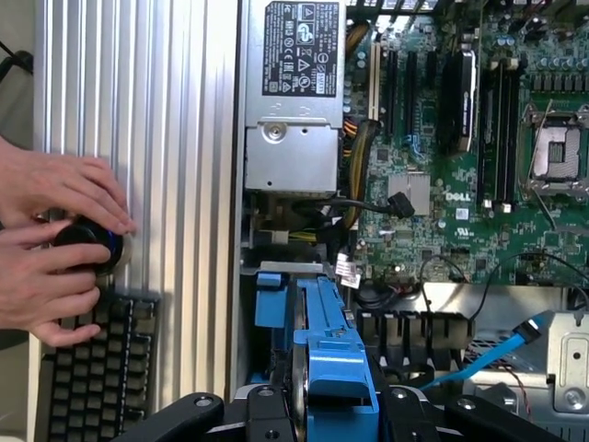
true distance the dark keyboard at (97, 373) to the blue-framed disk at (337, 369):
0.394 m.
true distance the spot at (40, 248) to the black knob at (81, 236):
0.072 m.
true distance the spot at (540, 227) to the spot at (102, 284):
0.501 m.
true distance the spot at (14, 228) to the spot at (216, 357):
0.250 m.
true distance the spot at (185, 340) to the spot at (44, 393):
0.161 m.
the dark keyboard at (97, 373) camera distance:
0.394 m.
